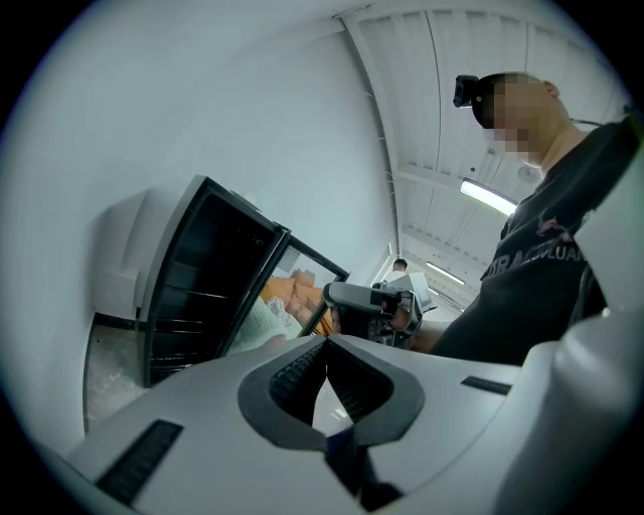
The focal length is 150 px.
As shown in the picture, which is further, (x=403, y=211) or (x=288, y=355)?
(x=403, y=211)

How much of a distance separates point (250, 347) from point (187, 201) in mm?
726

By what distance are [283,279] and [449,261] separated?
14.798 ft

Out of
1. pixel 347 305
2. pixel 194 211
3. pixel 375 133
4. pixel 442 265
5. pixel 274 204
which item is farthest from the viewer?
pixel 442 265

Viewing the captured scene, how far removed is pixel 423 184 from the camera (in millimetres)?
2051

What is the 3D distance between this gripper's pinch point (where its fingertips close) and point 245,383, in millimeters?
74

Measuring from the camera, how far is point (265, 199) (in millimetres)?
980

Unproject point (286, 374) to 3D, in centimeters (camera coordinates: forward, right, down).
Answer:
(6.4, -1.9, 5.9)

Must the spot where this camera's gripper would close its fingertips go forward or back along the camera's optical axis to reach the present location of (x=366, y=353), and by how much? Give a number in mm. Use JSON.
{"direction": "back", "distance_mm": 34}

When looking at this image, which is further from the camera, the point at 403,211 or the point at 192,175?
the point at 403,211

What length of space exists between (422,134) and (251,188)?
1.953m

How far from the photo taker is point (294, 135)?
2.923 feet

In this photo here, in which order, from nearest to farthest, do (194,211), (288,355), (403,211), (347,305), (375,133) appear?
(288,355) < (347,305) < (194,211) < (375,133) < (403,211)

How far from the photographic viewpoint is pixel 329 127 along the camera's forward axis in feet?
3.452

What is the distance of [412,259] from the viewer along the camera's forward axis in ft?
15.219

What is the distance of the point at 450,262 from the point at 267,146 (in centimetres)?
467.2

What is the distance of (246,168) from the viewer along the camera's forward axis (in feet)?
2.572

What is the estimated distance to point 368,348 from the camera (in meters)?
0.082

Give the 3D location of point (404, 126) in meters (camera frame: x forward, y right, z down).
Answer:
(1.336, 0.953, -1.571)

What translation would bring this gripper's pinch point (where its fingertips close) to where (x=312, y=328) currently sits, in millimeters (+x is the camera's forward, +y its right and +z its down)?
(608, -64, 298)

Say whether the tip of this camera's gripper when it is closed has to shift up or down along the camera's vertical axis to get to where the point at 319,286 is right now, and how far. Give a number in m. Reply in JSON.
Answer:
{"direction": "down", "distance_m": 0.082}

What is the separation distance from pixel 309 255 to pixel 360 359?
596 millimetres

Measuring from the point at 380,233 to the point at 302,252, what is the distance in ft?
8.466

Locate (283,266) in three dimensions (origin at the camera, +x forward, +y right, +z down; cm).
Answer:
(64.1, -17.4, 3.4)

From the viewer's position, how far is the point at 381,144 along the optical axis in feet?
5.425

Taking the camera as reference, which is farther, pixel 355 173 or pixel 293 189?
pixel 355 173

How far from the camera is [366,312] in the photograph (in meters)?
0.187
